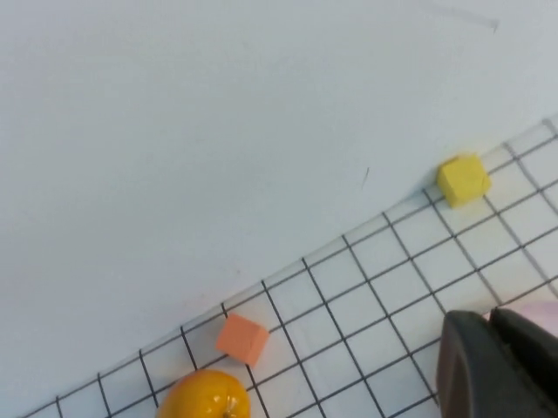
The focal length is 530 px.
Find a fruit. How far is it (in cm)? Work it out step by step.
Position in the image: (205, 395)
Opposite edges: (168, 393), (248, 393)
Size in pixels = 248 − 168 = 80 px
True size ≈ 7.2 cm
Distance from the camera = focal length × true size ÷ size in pixels = 530 × 7.2 ÷ 80 = 47.7 cm
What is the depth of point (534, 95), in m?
0.518
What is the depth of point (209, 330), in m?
0.564
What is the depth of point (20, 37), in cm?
22.4
